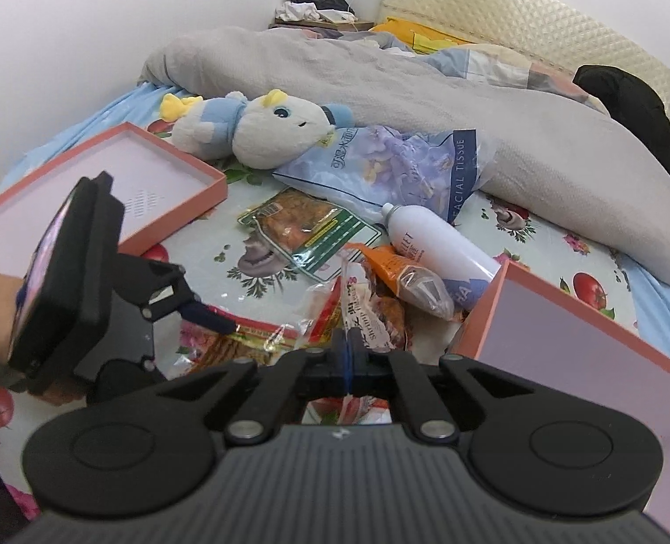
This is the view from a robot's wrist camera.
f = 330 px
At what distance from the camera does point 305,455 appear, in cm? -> ~5.1 centimetres
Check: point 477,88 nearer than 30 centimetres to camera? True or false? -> False
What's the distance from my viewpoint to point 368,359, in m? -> ~0.103 metres
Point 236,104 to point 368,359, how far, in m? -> ~0.426 metres
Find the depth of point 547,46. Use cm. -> ~108.3 centimetres
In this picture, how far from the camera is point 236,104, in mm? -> ~403 millimetres
